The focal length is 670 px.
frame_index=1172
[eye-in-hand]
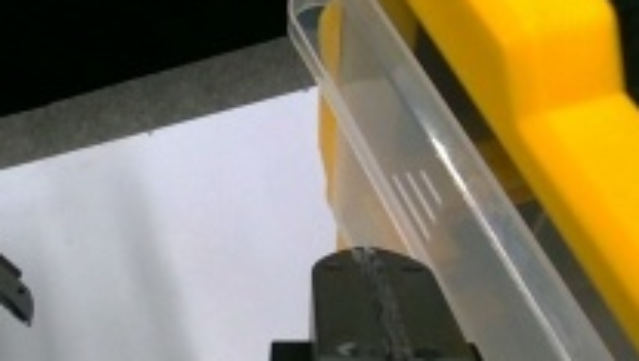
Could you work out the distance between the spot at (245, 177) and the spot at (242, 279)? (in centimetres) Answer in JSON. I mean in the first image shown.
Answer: {"estimate_cm": 8.3}
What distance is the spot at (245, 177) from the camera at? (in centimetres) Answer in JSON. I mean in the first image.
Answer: {"estimate_cm": 47.9}
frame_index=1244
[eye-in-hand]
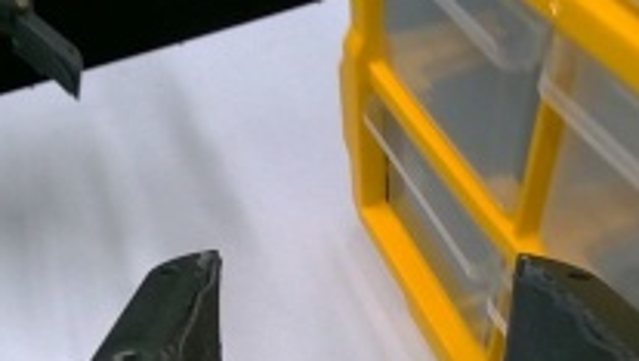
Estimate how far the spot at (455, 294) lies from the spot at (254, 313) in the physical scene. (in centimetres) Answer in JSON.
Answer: {"estimate_cm": 11.3}
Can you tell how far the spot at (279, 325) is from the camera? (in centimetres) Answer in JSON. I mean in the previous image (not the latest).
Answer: {"estimate_cm": 40.8}
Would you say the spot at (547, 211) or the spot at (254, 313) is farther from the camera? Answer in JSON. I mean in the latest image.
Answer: {"estimate": "spot at (254, 313)"}
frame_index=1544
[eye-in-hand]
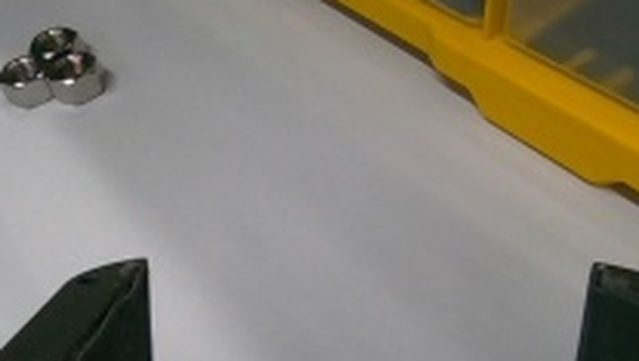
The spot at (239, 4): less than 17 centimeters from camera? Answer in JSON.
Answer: {"estimate": false}
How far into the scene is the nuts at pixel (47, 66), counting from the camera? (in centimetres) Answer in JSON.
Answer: {"estimate_cm": 28.6}
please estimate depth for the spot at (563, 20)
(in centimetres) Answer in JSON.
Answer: {"estimate_cm": 22.2}
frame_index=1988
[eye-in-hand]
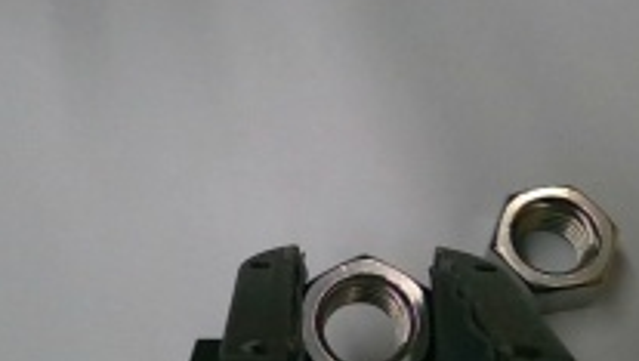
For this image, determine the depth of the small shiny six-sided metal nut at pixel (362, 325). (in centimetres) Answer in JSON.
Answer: {"estimate_cm": 11.0}
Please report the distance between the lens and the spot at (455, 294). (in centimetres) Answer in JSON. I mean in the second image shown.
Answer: {"estimate_cm": 32.3}
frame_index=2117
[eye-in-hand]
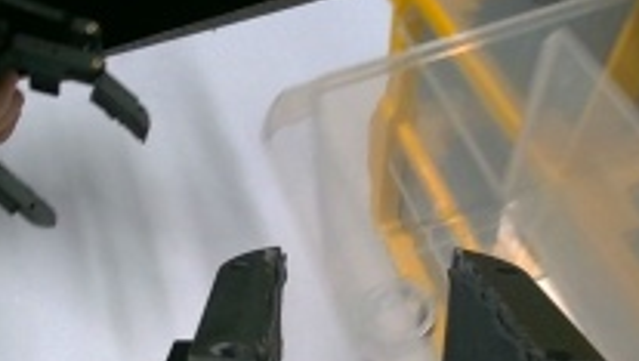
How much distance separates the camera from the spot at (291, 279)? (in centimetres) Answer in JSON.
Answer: {"estimate_cm": 46.1}
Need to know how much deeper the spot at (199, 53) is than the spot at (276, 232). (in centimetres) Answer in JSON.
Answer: {"estimate_cm": 11.1}
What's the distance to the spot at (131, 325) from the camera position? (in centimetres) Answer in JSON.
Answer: {"estimate_cm": 44.0}
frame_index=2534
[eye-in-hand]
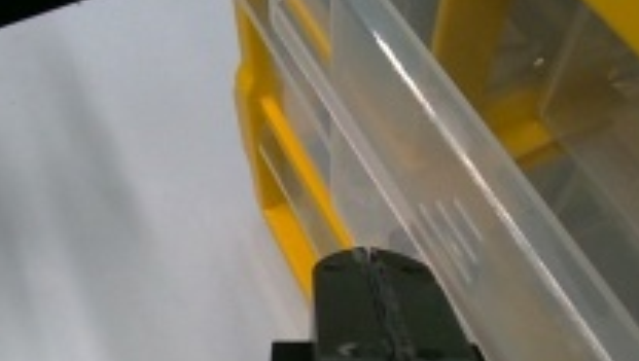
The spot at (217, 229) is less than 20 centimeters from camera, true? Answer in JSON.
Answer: {"estimate": false}
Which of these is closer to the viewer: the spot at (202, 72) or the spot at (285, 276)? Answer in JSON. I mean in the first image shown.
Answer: {"estimate": "spot at (285, 276)"}
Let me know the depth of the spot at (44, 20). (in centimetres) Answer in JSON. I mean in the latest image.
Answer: {"estimate_cm": 52.6}
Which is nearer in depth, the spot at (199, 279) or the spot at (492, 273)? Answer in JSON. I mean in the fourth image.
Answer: {"estimate": "spot at (492, 273)"}
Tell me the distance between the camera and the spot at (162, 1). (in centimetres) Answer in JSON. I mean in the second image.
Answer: {"estimate_cm": 99.9}
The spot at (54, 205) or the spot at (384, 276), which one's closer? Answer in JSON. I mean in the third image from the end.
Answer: {"estimate": "spot at (384, 276)"}
